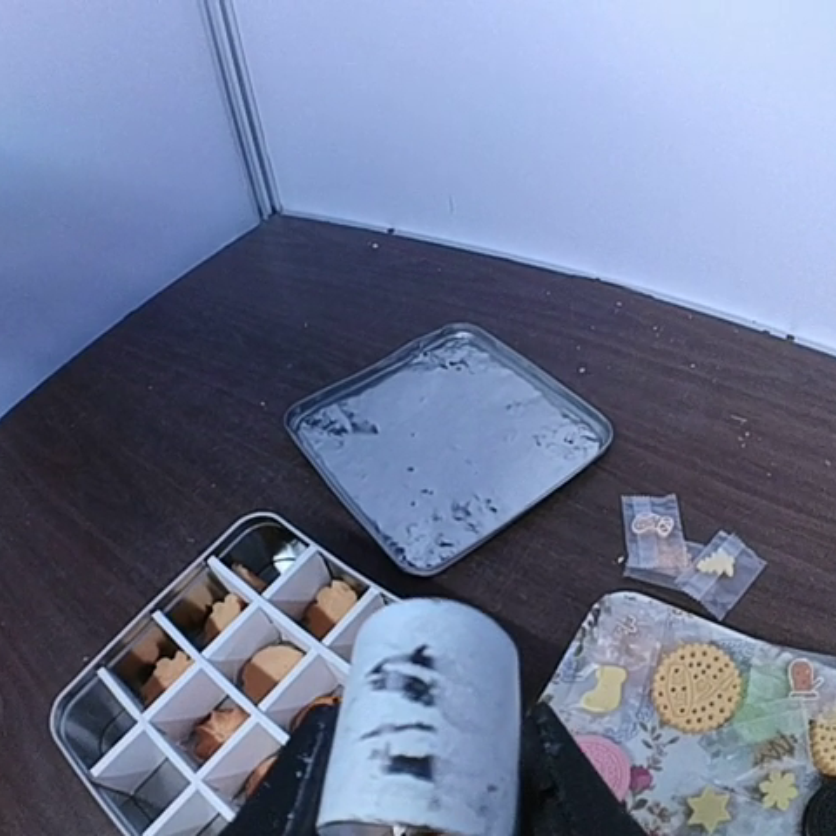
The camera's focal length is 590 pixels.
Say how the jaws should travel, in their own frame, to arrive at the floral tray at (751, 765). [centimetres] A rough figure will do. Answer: right 17; down 17; forward 8
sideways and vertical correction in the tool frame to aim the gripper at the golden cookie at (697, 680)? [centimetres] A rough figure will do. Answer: right 14; down 14
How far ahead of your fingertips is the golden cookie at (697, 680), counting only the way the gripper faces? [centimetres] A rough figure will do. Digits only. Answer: 12
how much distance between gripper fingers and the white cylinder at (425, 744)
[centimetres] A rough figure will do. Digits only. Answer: 3
